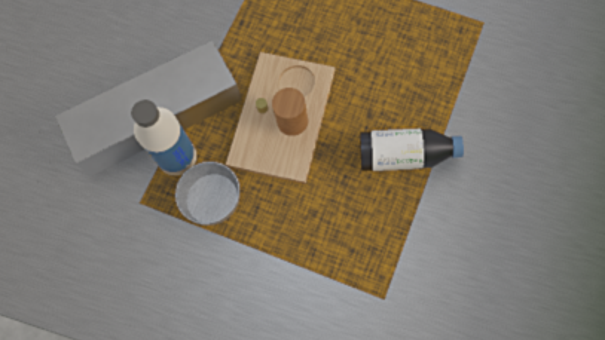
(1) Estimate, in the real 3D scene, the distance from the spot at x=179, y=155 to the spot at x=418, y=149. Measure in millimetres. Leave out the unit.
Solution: 310
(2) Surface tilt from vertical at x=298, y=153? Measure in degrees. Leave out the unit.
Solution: 90
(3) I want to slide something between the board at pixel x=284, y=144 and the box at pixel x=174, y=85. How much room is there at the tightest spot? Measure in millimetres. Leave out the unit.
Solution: 7
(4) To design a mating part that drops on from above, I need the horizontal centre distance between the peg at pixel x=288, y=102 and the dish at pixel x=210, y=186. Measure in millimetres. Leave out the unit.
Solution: 151
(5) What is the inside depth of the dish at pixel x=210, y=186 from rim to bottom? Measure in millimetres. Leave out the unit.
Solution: 33
